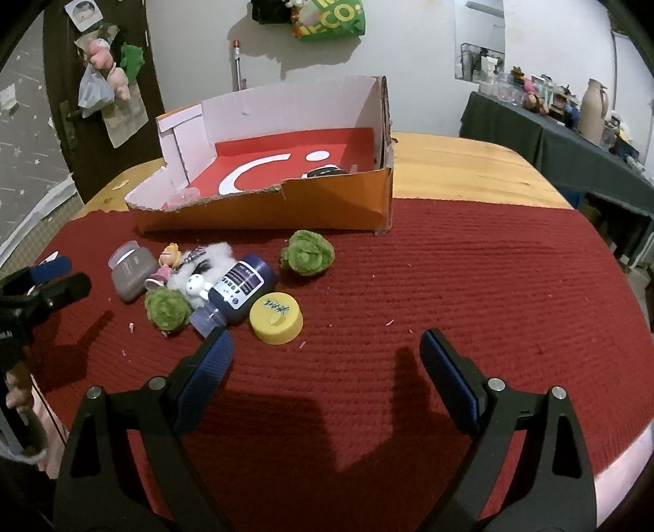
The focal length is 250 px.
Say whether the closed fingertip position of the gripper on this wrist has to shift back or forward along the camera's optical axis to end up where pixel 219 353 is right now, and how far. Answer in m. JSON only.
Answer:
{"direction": "back", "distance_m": 0.034}

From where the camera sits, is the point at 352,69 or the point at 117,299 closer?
the point at 117,299

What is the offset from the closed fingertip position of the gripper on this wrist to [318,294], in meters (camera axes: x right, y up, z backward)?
(-0.006, 0.017, -0.033)

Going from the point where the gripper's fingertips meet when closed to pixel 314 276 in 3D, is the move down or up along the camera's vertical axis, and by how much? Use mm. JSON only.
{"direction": "up", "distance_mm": 28}

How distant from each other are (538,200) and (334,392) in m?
0.33

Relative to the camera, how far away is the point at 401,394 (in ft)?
0.36

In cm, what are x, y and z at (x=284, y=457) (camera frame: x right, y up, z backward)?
(-1.9, -9.1, -9.2)

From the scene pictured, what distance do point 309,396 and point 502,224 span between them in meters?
0.22

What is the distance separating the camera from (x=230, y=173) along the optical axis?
0.32 metres

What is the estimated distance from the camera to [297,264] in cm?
15.1

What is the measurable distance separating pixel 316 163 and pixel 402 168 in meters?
0.11

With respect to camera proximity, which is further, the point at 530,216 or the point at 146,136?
the point at 146,136

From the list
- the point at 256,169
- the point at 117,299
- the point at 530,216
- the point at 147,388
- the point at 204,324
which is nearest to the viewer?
the point at 147,388

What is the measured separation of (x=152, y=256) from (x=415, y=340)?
212mm

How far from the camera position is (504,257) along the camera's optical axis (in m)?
0.17

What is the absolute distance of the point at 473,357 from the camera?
0.386 ft

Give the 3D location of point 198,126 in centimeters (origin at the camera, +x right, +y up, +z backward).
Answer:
(-20.0, 21.5, -32.0)

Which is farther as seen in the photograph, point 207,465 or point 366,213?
point 366,213

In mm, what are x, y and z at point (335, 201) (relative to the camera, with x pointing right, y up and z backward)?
(7, 43, -174)

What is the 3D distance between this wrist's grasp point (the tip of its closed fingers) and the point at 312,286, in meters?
0.04

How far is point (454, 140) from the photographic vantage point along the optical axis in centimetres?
38.6

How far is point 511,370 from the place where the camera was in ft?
0.35

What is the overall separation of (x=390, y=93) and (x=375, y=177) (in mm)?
1232

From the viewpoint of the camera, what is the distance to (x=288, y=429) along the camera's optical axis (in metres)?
0.10

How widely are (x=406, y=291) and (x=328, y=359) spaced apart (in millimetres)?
67

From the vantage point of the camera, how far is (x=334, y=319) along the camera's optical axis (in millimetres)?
147

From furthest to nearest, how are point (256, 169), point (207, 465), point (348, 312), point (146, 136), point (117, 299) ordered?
point (146, 136)
point (256, 169)
point (117, 299)
point (348, 312)
point (207, 465)
